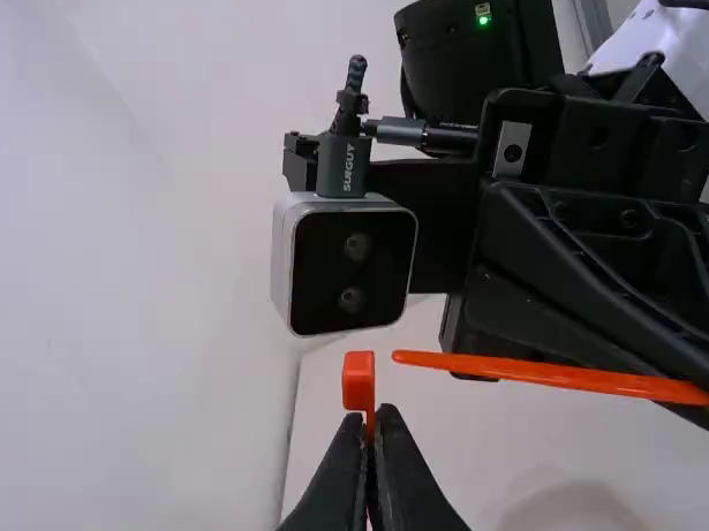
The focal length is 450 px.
**Question:** distance from camera to the point at (264, 510)?
**Answer:** About 25.2 inches

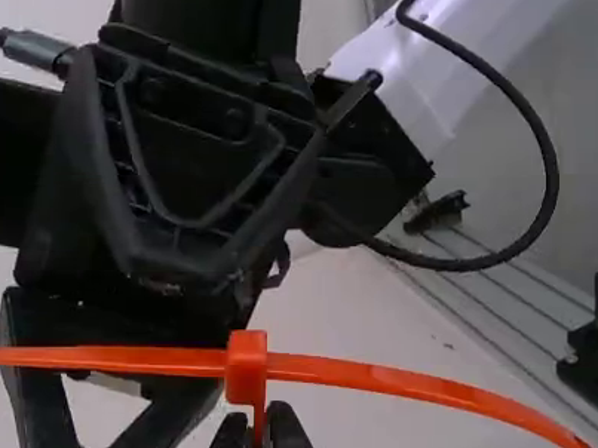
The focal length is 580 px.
**Question:** distance from camera to the point at (294, 39)?
**Answer:** About 9.8 inches

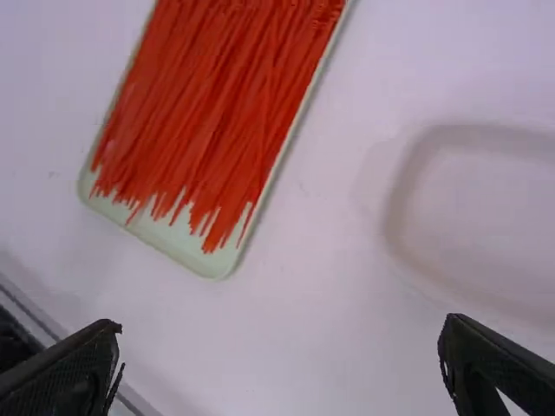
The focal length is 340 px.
**Question:** distance from camera to the point at (490, 171)?
**Answer:** About 11.1 inches

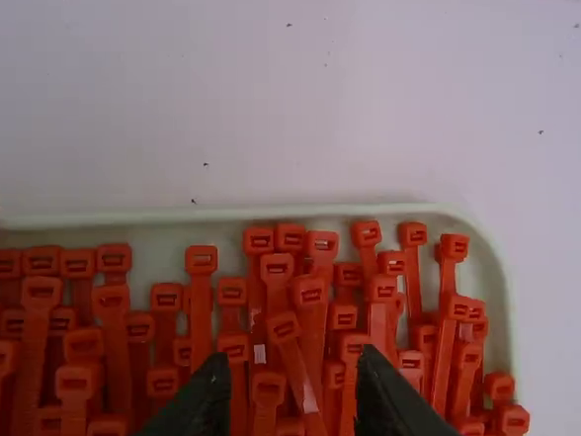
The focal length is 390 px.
**Question:** distance from camera to the point at (193, 39)?
**Answer:** About 5.3 inches

